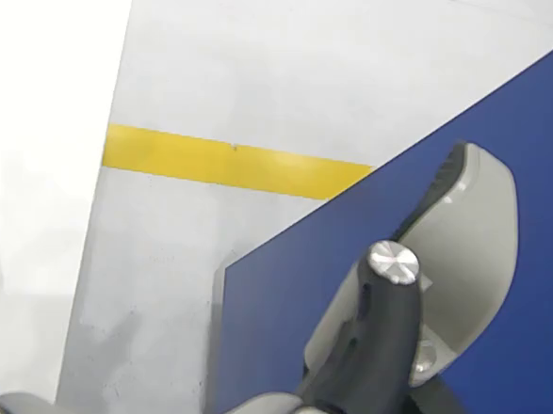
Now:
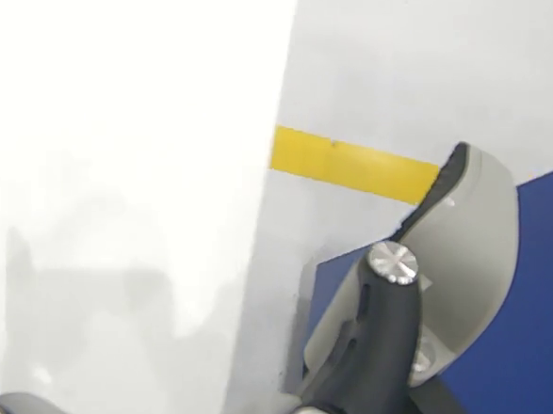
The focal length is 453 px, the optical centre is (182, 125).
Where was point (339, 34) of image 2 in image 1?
[233, 42]
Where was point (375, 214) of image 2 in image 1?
[280, 213]
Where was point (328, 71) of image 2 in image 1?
[224, 79]
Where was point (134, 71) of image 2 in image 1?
out of view
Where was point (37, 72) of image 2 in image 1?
out of view
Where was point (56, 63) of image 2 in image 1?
out of view
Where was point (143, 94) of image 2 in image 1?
out of view
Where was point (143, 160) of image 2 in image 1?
out of view
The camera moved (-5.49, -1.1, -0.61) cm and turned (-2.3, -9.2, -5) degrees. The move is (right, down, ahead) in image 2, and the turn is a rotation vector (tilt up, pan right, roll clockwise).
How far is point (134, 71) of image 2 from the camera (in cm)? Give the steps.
Match in image 1: out of view, so can't triangulate
Estimated depth ≈ 26.2 cm
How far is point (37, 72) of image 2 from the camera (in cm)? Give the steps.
Match in image 1: out of view, so can't triangulate
Estimated depth ≈ 25.6 cm
